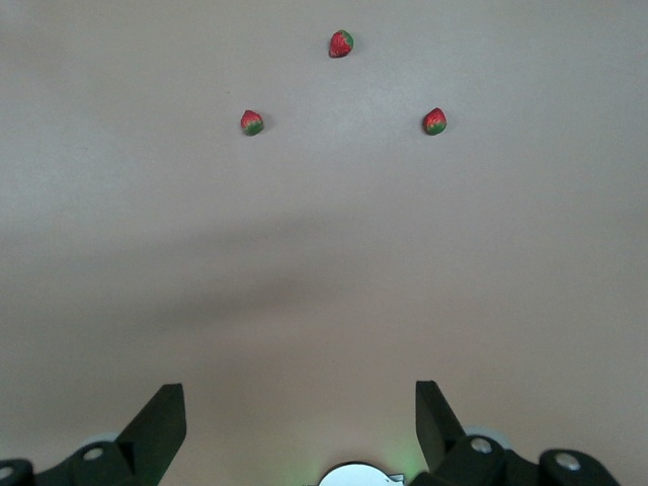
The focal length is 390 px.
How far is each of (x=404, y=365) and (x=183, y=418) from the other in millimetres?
571

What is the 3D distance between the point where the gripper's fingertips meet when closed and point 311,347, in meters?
0.513

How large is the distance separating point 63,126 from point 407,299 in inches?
23.66

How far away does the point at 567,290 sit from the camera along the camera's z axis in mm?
638

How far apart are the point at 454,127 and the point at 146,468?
58.1 cm

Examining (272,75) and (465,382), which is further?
(465,382)

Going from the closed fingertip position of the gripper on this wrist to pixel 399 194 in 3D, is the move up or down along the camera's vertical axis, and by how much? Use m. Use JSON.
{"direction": "up", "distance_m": 0.137}

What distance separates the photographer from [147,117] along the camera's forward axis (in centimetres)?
58.7

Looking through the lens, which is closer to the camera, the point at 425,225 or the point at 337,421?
the point at 425,225

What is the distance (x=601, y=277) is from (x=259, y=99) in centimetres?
61.3

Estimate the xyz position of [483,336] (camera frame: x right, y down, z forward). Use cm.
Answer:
(26.4, 15.5, 65.8)

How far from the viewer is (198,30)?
560 mm

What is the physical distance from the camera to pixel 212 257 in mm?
633

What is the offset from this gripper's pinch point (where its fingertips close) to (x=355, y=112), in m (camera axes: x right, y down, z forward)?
(0.054, -0.256, 0.419)

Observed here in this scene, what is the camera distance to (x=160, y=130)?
592 millimetres

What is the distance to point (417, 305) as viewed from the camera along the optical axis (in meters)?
0.647

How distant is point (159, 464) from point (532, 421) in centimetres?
74.5

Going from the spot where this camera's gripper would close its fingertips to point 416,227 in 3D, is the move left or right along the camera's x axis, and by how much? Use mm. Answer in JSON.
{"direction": "right", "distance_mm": 153}

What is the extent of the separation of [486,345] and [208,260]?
19.14 inches

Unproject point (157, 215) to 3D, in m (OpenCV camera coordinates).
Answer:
(-0.268, -0.047, 0.619)

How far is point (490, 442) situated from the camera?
103 mm

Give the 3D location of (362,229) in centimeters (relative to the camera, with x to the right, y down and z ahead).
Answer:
(5.7, -2.4, 62.1)

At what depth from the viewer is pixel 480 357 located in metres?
0.666

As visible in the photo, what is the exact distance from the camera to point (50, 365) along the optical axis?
0.674 m

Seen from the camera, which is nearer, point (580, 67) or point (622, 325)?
point (580, 67)
